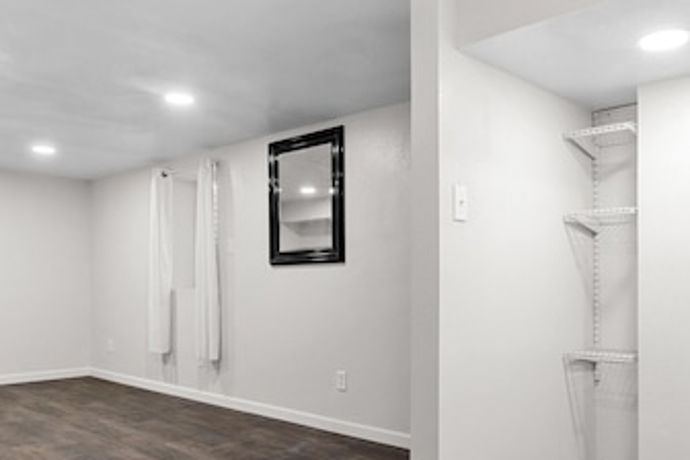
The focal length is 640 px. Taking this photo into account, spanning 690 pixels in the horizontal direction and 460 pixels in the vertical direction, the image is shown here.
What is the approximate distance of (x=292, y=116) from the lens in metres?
4.63

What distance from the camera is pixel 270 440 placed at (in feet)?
14.1

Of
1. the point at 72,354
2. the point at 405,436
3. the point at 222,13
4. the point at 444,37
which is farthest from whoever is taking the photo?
the point at 72,354

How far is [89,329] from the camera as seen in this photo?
7.33 m

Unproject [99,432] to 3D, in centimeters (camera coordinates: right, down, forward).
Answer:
(-177, 147, 456)

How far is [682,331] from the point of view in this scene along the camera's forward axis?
2.66 m

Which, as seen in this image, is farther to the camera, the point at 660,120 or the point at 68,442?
the point at 68,442

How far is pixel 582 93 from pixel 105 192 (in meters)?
5.63

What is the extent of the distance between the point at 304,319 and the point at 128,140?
6.99 ft

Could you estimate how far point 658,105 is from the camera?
278 cm

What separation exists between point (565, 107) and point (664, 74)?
1.63 ft

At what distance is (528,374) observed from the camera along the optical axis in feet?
8.94

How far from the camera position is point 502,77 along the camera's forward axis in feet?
8.75

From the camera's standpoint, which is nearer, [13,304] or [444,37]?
[444,37]

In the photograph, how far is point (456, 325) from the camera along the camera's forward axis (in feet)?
7.65

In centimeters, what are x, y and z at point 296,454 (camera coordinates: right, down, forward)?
(-30, 142, 393)

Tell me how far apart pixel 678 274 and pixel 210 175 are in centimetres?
395

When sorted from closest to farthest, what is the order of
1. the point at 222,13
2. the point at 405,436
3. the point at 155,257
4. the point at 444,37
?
the point at 444,37 → the point at 222,13 → the point at 405,436 → the point at 155,257

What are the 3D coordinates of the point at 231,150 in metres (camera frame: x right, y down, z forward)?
(-0.98, -0.67, 5.58)

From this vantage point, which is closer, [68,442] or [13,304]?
[68,442]

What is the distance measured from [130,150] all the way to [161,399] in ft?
7.46

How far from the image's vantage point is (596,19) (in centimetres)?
218

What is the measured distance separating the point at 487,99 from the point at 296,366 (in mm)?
2972
